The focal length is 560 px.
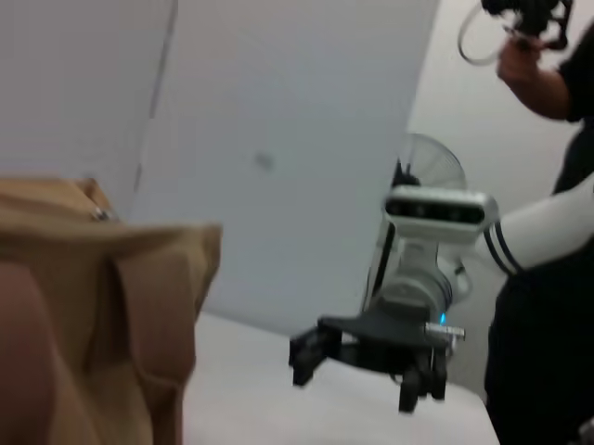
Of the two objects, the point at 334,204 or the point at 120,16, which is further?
the point at 334,204

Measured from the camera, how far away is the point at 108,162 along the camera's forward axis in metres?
0.871

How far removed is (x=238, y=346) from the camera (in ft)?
2.977

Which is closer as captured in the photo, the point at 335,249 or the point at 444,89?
the point at 335,249

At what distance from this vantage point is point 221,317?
103.9 cm

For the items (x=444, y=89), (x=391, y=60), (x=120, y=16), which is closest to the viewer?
(x=120, y=16)

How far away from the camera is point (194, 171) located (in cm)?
100.5

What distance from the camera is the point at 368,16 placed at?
94.2cm

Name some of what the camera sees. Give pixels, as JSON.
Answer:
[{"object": "fan", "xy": [432, 162]}, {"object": "person", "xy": [540, 91]}, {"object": "bag", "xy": [94, 307]}]

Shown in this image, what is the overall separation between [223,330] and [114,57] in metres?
0.470

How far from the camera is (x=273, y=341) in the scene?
0.967 meters

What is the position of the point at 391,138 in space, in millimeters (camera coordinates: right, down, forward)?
(172, -148, 969)

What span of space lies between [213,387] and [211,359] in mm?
97

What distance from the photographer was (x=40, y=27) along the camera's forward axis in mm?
625

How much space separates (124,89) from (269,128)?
25.3 cm

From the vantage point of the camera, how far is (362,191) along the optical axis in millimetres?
985

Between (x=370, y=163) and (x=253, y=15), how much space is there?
1.049 ft

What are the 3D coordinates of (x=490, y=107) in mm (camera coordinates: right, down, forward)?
(826, -490, 2360)
